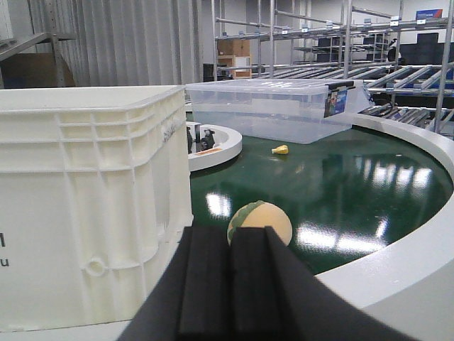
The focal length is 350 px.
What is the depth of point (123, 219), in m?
0.32
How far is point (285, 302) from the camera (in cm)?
7.8
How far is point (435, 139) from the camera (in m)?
0.93
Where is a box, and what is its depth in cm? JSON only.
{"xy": [289, 110], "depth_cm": 112.7}
